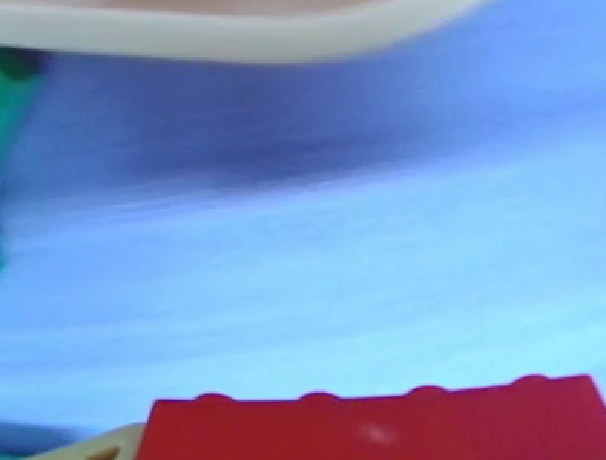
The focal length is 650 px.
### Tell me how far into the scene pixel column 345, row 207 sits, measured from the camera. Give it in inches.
Pixel column 345, row 207 sits about 6.1 in away.

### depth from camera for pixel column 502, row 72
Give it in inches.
Roughly 5.8 in from the viewpoint.

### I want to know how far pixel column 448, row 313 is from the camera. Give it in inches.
Around 6.5 in.

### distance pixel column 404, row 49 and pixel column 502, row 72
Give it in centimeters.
Somewhere around 2.5 cm.

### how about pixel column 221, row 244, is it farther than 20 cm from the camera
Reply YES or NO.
NO

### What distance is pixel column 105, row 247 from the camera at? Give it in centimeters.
Approximately 15.6 cm.

